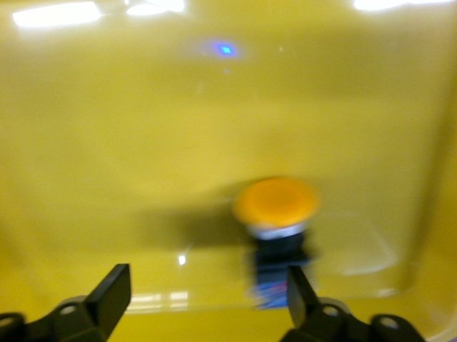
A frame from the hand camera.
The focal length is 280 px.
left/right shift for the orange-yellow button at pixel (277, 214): 3.6 centimeters to the right.
